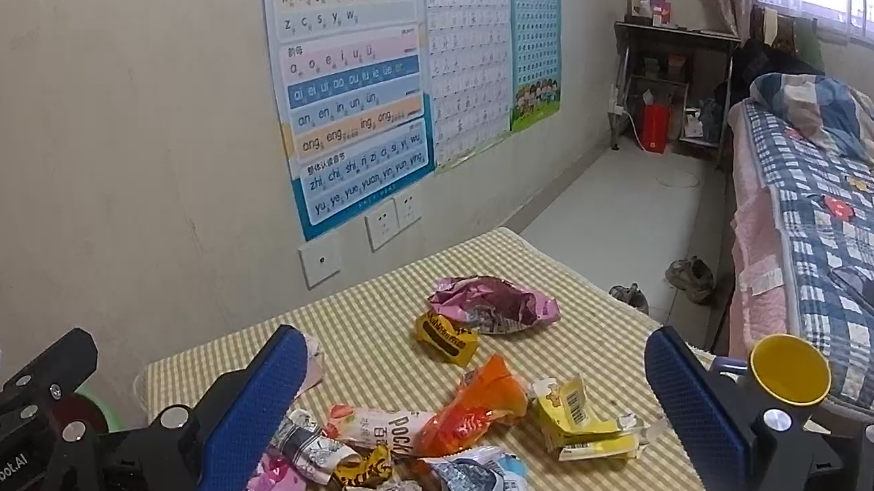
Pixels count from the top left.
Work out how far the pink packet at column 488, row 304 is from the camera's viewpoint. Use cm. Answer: Approximately 43.7 centimeters
